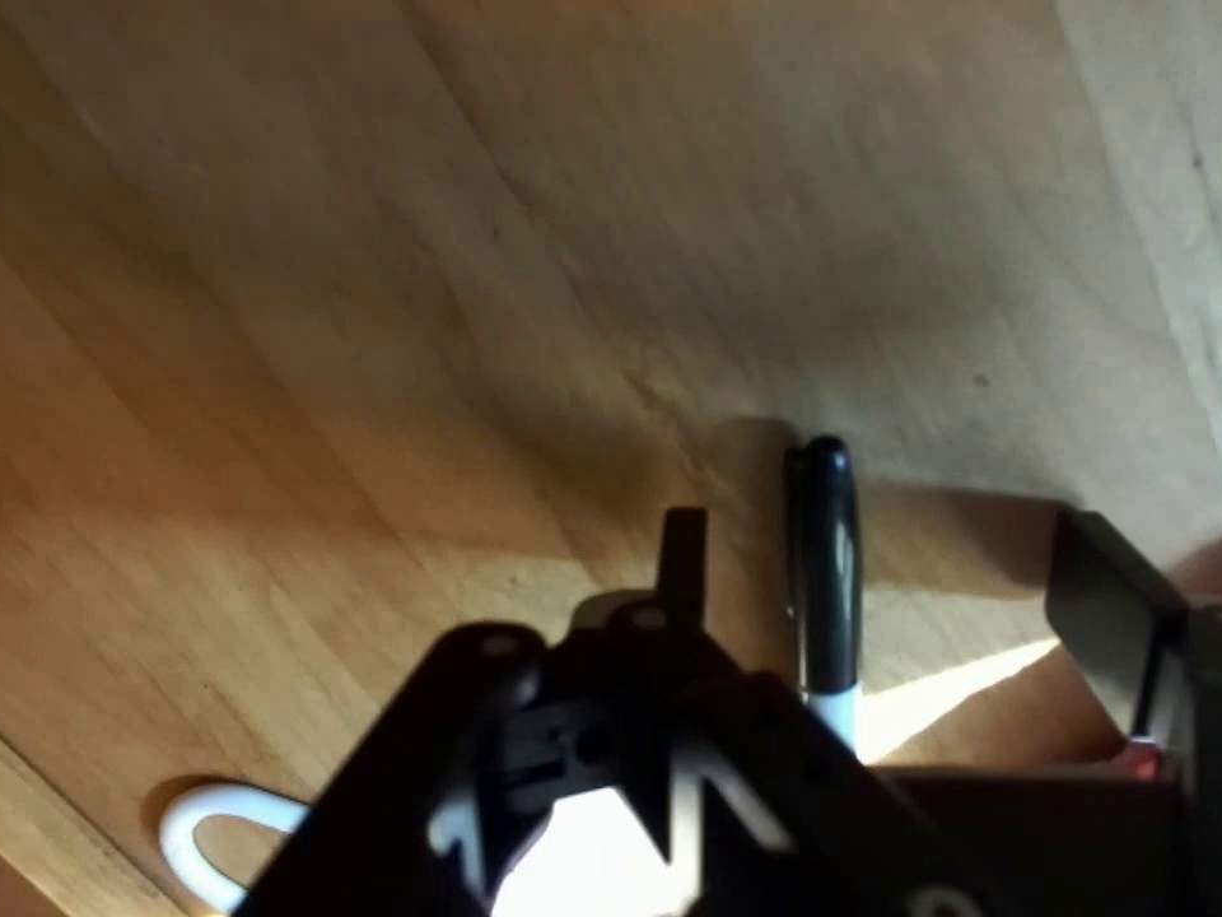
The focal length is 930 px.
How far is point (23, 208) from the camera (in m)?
0.164
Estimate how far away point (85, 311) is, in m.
0.172
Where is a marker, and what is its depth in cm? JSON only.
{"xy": [829, 573], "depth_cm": 16.6}
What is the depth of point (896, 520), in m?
0.170
